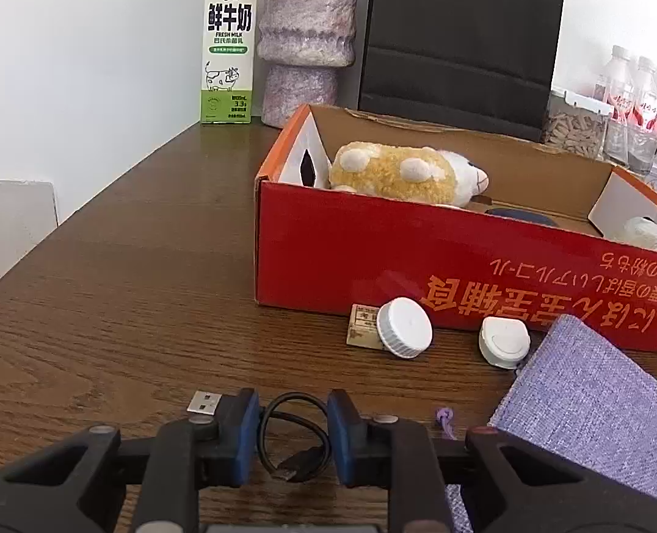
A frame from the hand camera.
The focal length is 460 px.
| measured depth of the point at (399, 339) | 21 centimetres |
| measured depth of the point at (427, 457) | 8 centimetres |
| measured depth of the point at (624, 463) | 15 centimetres |
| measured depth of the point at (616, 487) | 6 centimetres |
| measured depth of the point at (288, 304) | 24 centimetres |
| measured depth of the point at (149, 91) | 69 centimetres |
